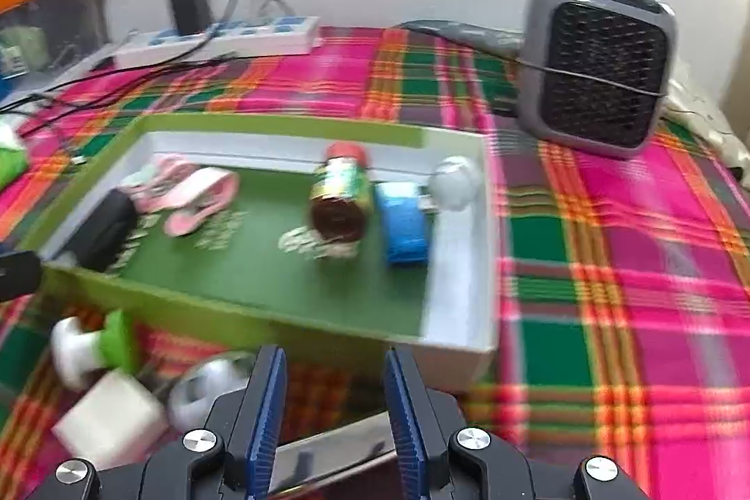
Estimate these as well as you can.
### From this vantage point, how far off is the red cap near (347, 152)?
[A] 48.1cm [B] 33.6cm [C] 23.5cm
C

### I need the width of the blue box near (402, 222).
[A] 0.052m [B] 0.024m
B

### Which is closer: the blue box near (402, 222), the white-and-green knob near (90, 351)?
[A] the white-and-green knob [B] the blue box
A

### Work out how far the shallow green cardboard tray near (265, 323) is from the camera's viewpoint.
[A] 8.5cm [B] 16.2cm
B

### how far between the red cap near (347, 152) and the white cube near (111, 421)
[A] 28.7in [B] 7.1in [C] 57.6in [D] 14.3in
B

